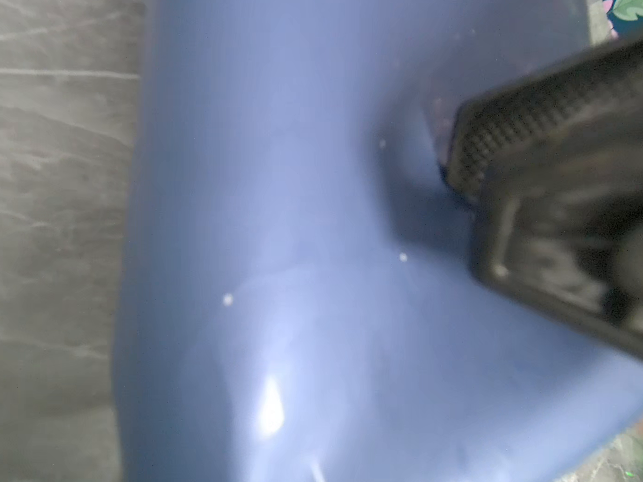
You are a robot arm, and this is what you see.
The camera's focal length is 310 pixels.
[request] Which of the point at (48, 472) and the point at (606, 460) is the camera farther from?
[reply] the point at (606, 460)
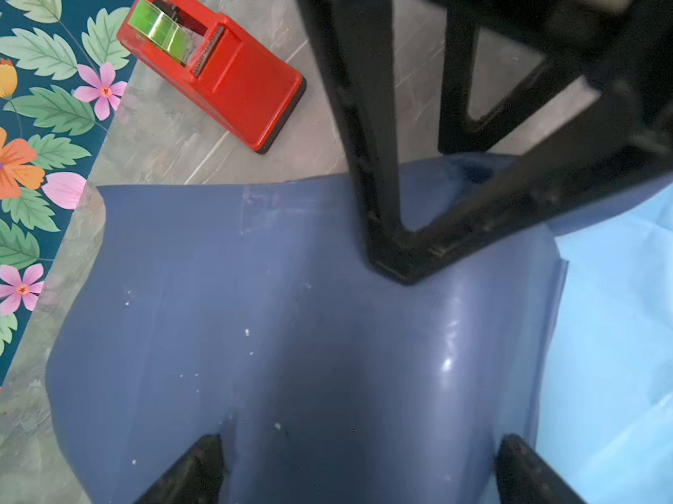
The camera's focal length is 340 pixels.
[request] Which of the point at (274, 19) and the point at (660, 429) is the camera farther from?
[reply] the point at (274, 19)
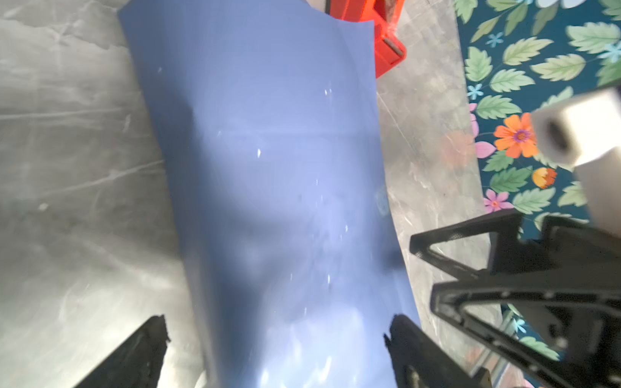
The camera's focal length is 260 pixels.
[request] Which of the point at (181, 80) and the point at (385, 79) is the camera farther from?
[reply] the point at (385, 79)
